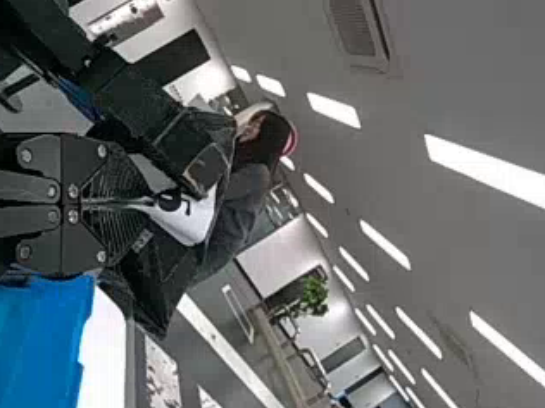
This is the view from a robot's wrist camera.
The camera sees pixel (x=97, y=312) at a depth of 0.67 metres.
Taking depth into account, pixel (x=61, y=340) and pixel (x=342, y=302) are 9.01 metres apart.
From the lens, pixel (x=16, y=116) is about 2.55 metres away.
